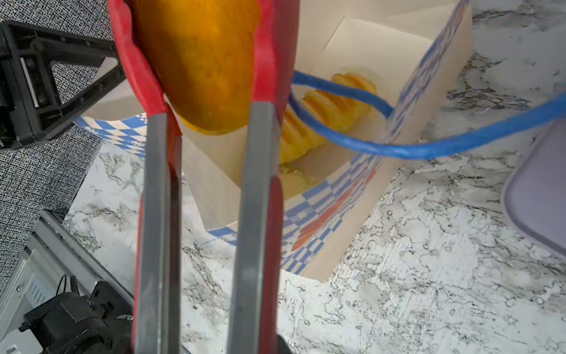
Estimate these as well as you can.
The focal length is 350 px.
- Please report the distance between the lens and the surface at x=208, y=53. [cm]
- 9.6cm
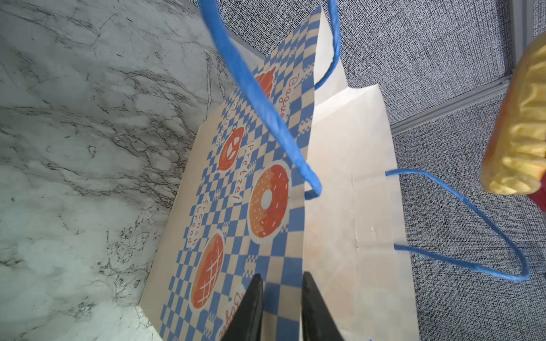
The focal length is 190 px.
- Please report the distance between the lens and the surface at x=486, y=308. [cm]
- 57.6cm
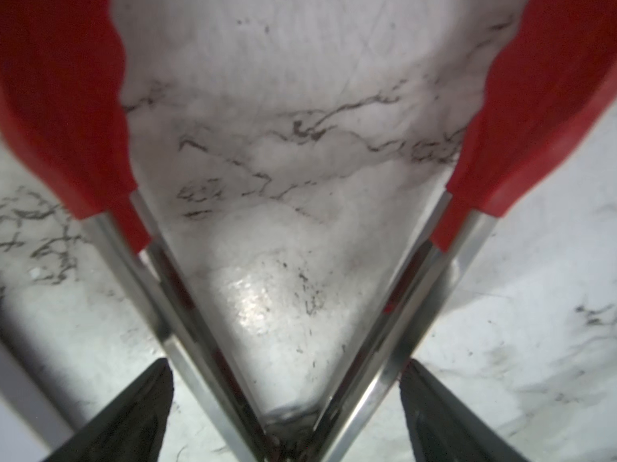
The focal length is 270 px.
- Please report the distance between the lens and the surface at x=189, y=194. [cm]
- 7.9cm
